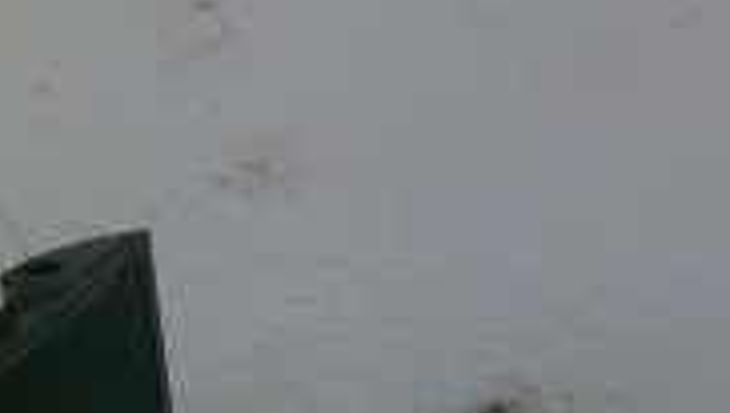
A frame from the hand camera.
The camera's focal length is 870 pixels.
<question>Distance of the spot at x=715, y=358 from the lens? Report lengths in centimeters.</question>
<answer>Approx. 14.7 cm.</answer>
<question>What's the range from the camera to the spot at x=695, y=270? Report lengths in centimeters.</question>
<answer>Approx. 15.9 cm.</answer>
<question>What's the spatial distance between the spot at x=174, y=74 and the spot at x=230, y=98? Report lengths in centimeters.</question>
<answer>Approx. 1.5 cm.</answer>
